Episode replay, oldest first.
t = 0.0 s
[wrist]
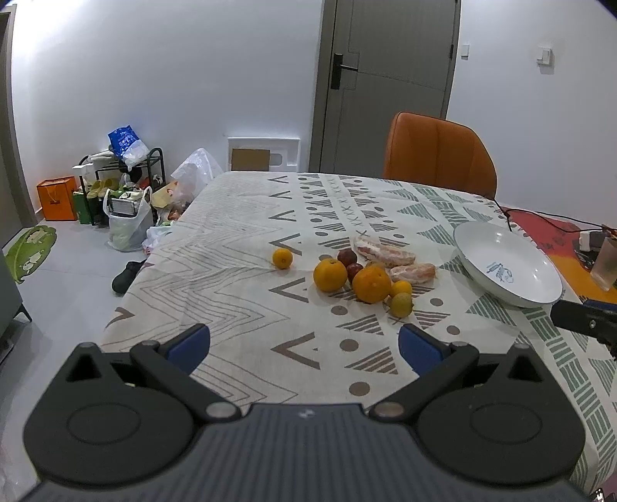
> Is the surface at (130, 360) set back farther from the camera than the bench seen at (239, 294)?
no
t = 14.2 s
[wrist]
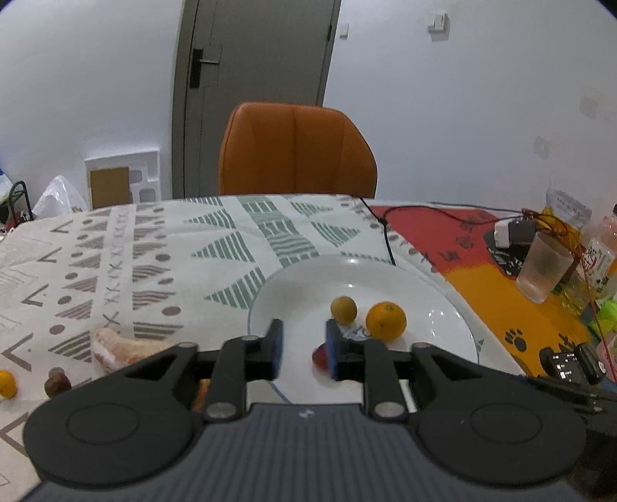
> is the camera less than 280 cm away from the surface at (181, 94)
yes
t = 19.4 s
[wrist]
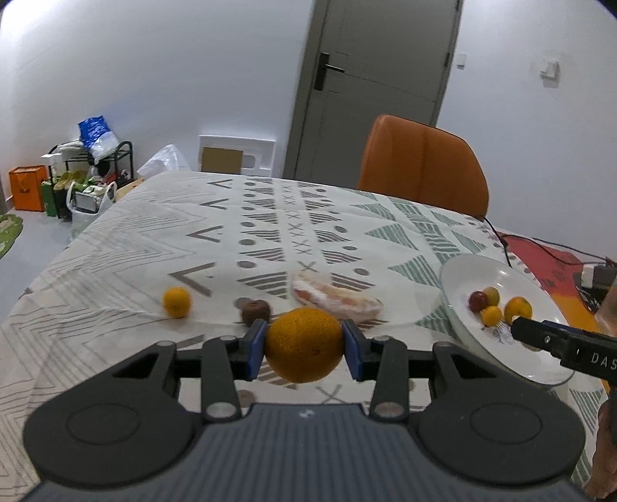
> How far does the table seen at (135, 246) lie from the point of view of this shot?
about 28.0 cm
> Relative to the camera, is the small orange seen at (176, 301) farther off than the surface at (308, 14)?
no
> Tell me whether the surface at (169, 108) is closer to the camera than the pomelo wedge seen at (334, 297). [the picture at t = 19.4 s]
no
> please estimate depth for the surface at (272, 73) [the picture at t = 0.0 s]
about 145.6 cm
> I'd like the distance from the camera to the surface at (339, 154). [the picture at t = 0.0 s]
about 177.3 cm
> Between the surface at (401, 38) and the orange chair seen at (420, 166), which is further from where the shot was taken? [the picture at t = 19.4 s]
the surface at (401, 38)
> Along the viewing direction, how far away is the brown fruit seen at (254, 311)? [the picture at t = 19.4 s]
about 22.3 cm
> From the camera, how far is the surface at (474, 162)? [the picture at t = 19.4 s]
about 77.4 cm
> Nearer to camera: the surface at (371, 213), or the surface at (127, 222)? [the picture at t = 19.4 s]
the surface at (127, 222)
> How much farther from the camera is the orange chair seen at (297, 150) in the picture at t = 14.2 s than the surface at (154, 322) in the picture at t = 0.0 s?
50.9 cm
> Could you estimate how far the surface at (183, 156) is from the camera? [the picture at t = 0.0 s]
about 171.2 cm
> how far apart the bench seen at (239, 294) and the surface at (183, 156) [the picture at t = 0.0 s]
about 174.3 cm
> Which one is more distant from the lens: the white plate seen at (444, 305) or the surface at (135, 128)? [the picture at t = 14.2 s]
the surface at (135, 128)
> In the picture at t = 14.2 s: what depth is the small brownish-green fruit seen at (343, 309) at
about 26.5 cm
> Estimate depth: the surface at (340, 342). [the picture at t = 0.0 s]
about 26.7 cm
